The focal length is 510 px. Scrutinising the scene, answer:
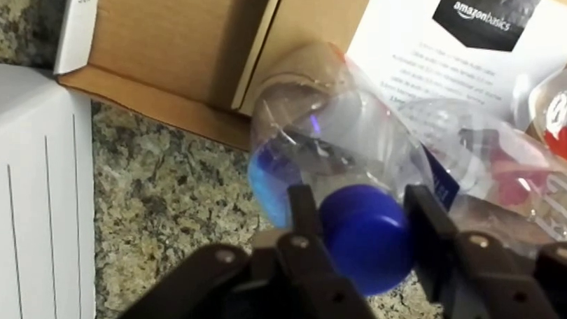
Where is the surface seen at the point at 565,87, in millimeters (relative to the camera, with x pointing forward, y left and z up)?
(300, -161, 41)

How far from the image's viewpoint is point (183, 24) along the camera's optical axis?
0.32 metres

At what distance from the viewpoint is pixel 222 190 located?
1.211 ft

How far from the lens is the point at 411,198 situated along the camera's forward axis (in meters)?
0.16

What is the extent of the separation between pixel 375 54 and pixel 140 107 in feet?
0.47

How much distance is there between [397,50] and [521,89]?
0.270 ft

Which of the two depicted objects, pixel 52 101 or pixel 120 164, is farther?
pixel 120 164

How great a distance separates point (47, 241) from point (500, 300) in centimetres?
25.9

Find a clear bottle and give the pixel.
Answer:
(332, 131)

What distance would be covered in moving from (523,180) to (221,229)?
0.23m

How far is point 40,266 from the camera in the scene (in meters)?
0.28

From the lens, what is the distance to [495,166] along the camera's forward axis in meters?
0.23

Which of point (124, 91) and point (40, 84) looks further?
point (124, 91)

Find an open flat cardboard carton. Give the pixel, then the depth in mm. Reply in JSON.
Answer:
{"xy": [176, 11], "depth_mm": 318}

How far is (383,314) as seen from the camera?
417 millimetres

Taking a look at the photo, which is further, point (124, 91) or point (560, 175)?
point (124, 91)

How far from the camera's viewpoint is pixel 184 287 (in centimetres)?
10.6

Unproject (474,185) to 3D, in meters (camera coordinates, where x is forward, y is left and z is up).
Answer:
(0.219, -0.081, -0.011)

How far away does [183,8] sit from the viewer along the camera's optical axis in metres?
0.32
